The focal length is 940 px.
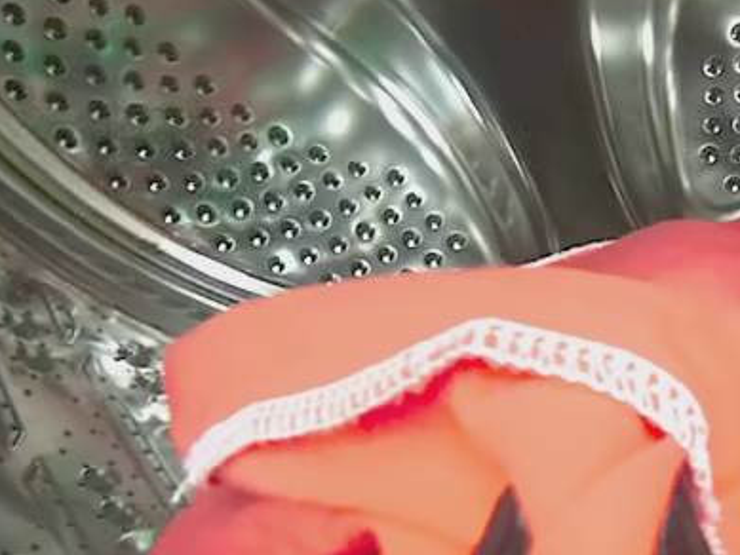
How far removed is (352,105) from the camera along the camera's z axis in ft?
1.417

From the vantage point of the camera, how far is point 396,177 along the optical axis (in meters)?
0.438

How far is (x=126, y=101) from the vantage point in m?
0.422

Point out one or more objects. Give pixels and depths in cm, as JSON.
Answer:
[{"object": "steel drum", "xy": [168, 111], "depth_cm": 42.9}]

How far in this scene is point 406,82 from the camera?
42.5 cm

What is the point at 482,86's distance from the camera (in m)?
0.416

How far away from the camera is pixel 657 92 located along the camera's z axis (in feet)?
1.278

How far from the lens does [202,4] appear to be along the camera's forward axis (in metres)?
0.417

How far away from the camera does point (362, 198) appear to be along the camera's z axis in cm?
44.0
